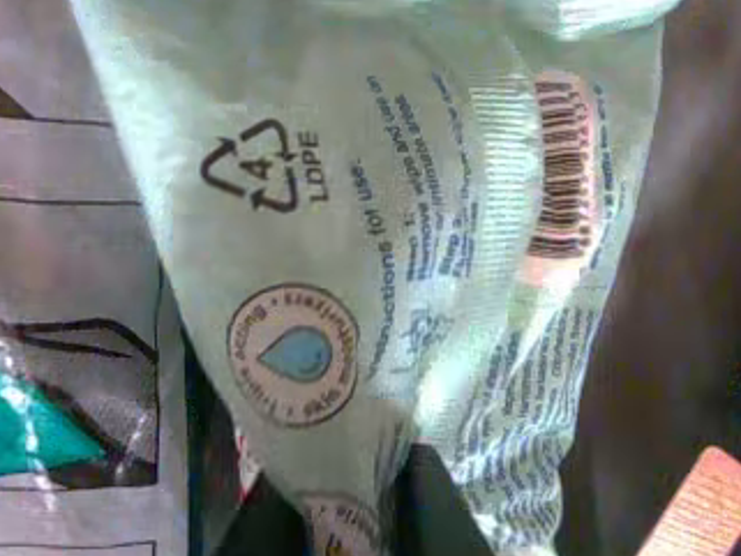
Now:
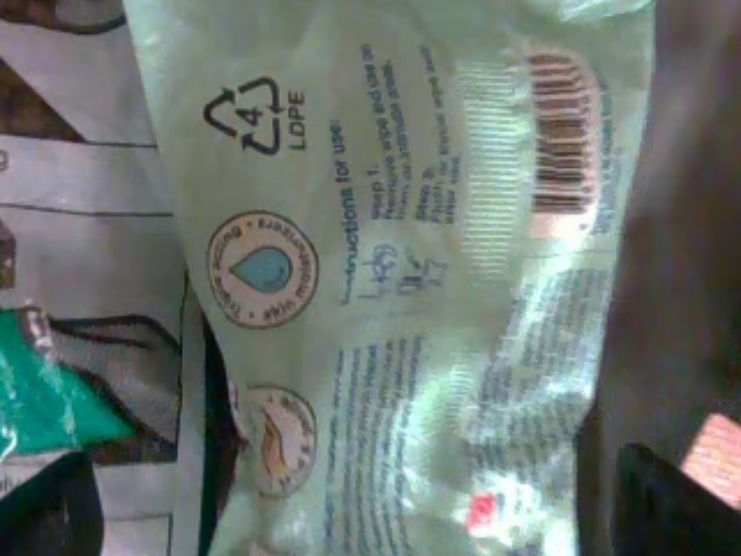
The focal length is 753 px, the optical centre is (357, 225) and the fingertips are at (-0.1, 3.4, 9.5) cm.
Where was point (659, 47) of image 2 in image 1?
[669, 62]
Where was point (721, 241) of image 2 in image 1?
[726, 266]
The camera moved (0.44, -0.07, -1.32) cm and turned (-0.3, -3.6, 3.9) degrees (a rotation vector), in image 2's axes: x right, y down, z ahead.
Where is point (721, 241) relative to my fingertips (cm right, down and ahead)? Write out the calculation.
Same point in image 1: (726, 266)
Lens distortion: small
Without the rotation = (726, 266) rotated by (0.3, 3.6, -3.9) degrees = (788, 236)
Parallax in x = 788 - 721 = 67 px
Pixels from centre = 788 - 357 = 431 px
Depth = (focal length * move right - pixels from centre * move ahead) / parallax = (753 * 0.44 - 431 * (-1.32)) / 67 = (331.32 - (-568.92)) / 67 = 900.24 / 67 = 13.4 cm
Right of the camera = (x - centre x) * depth / focal length = (721 - 357) * 13.4 / 753 = 6.5 cm
Down from the camera = (y - centre y) * depth / focal length = (241 - 225) * 13.4 / 753 = 0.3 cm
From the fingertips = (right, down, depth) - fingertips = (6.5, 0.3, 13.4) - (-0.1, 3.4, 9.5) = (6.6, -3.1, 3.9) cm
Is that point where the fingertips would close? no
